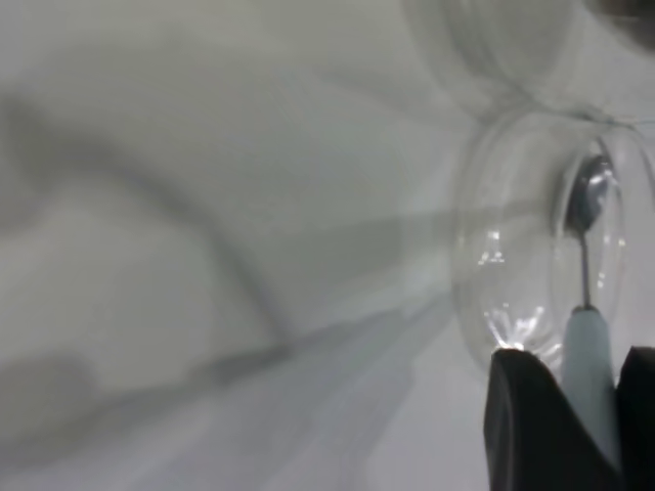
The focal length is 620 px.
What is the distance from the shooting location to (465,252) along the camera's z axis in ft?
0.600

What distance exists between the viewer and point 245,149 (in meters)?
0.131

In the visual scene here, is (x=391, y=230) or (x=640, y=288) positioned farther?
(x=640, y=288)

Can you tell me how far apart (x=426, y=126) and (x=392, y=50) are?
22 mm

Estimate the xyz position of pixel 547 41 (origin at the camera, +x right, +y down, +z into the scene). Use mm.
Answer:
(69, -69, 205)

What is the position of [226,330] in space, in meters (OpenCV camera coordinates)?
(-0.022, 0.016, 0.130)

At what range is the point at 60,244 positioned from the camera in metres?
0.107

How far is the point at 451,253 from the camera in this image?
17.9 centimetres

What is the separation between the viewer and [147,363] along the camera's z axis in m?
0.119

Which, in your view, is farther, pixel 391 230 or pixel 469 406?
pixel 469 406

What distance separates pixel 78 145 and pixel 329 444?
89 millimetres

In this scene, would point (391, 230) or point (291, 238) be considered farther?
point (391, 230)

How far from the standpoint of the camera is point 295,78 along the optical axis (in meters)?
0.138

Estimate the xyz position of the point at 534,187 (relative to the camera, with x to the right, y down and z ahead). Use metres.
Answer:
(0.065, -0.021, 0.205)

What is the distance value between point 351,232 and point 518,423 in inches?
2.68

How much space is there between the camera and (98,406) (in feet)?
0.371

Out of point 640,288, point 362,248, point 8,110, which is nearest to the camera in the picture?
point 8,110

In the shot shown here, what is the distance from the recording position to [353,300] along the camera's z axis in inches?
6.08

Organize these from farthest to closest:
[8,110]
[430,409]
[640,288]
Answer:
[640,288] → [430,409] → [8,110]

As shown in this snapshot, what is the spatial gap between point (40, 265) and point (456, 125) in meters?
0.117

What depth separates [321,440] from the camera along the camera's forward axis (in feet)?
0.492

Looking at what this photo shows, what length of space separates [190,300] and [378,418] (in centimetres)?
6.5

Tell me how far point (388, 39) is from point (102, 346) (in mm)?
99
